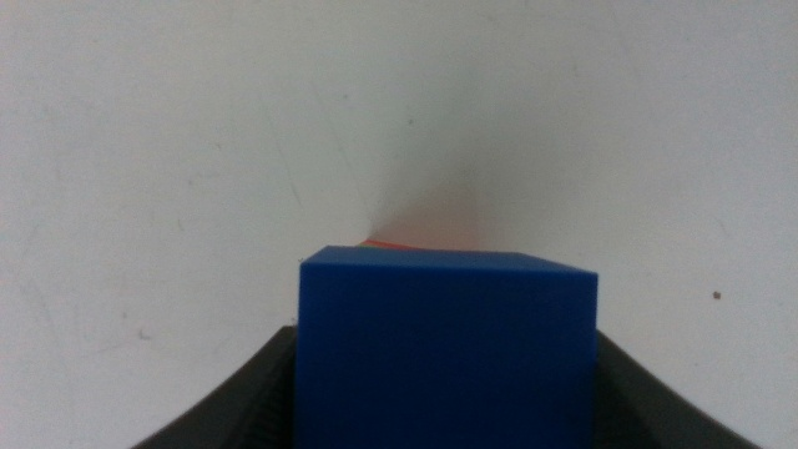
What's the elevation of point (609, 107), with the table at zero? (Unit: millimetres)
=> around 0 millimeters
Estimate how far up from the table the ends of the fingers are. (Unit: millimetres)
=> around 123 millimeters
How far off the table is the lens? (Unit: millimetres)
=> around 241 millimeters
